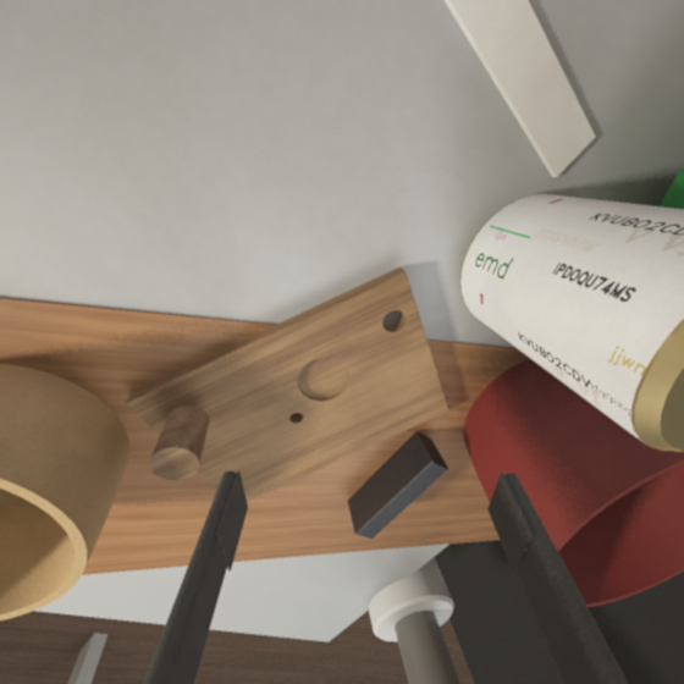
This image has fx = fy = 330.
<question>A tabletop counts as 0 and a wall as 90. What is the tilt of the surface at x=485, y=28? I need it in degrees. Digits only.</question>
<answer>0</answer>
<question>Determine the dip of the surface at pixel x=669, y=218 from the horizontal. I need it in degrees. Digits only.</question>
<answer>90</answer>
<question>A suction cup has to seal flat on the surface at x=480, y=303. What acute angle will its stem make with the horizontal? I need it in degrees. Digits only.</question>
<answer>0</answer>
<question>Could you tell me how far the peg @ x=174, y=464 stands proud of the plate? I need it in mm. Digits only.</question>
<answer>31</answer>
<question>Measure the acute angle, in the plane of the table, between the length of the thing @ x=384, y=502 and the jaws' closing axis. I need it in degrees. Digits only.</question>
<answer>52</answer>
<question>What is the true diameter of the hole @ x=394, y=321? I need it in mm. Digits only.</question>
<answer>13</answer>
